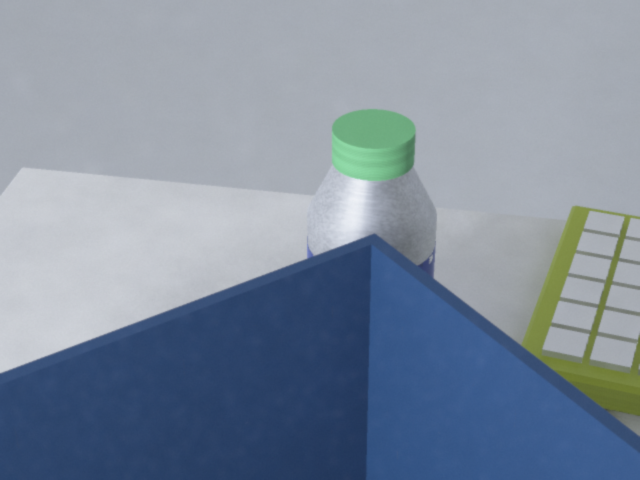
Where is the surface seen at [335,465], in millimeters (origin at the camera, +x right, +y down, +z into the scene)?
(5, 76, 435)

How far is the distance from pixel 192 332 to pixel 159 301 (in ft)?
0.684

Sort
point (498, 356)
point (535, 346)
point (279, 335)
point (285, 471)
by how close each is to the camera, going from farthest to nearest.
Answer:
point (535, 346) → point (285, 471) → point (279, 335) → point (498, 356)

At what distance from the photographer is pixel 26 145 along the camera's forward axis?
212.0cm

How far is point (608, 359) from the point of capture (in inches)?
20.18

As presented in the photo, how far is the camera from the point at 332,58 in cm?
239.4

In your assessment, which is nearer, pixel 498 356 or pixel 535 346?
pixel 498 356

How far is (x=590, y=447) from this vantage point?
1.092 ft

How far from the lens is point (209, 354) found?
1.239 ft

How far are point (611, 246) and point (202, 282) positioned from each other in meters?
0.184

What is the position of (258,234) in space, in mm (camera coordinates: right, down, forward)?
(-29, -3, 621)

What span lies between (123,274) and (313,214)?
148mm

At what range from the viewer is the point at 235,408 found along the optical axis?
0.394 meters

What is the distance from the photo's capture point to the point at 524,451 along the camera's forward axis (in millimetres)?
359

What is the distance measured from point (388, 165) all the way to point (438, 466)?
111 millimetres

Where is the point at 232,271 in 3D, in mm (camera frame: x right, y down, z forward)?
(-40, 14, 595)

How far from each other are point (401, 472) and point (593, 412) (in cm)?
10.9

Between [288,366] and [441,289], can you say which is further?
[288,366]

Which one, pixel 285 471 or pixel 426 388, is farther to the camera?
pixel 285 471

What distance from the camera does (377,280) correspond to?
0.399 metres

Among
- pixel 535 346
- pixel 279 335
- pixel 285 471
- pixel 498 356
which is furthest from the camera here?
pixel 535 346

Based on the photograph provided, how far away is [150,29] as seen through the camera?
2505 millimetres

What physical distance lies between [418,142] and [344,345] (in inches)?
68.23
